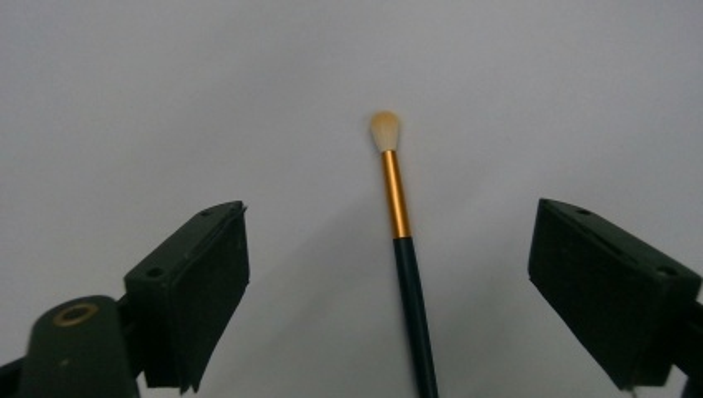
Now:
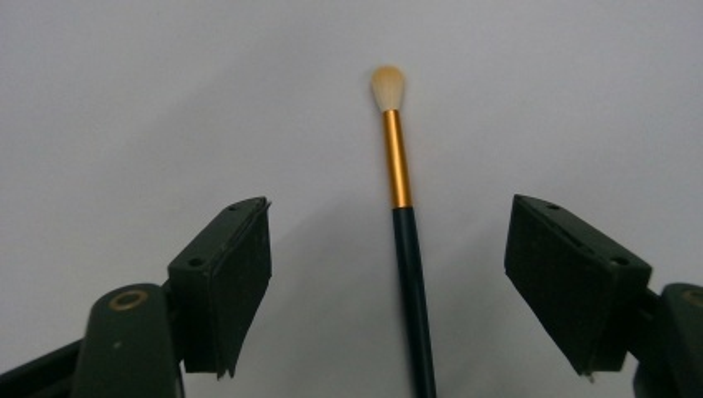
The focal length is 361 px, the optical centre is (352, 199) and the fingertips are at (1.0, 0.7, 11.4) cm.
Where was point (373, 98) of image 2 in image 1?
[372, 140]
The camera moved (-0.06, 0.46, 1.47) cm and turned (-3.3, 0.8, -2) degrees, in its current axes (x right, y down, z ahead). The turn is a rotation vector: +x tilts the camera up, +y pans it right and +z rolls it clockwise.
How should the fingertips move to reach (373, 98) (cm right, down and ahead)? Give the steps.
In image 1: (372, 140)
Lens distortion: small
Without the rotation = (372, 140) rotated by (3.3, -0.8, 2) degrees = (370, 119)
Disparity in y = 119 − 98 = 21 px
Pixels from centre = 119 − 199 = -80 px
Depth = (focal length × move down − pixels from centre × move ahead) ÷ disparity = (361 × 0.46 − (-80) × 1.47) ÷ 21 = (166.06 − (-117.6)) ÷ 21 = 283.66 ÷ 21 = 13.5 cm
Right of the camera = (x − centre x) × depth ÷ focal length = (373 − 352) × 13.5 ÷ 361 = 0.8 cm
Down from the camera = (y − centre y) × depth ÷ focal length = (98 − 199) × 13.5 ÷ 361 = -3.8 cm
From the fingertips = (right, down, depth) − fingertips = (0.8, -3.8, 13.5) − (1.0, 0.7, 11.4) = (-0.2, -4.5, 2.1) cm
Between the fingers? no
